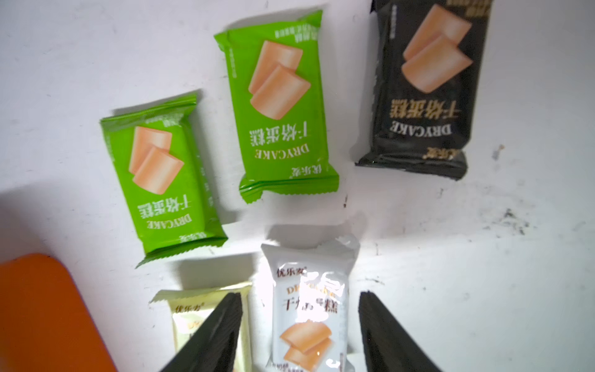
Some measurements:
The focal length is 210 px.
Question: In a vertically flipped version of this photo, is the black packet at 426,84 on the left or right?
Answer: right

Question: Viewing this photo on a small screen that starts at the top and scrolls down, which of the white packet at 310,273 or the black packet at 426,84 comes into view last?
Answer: the white packet

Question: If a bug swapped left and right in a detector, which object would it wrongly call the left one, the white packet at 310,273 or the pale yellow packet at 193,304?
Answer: the white packet

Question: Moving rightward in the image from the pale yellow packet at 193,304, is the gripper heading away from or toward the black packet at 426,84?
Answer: toward

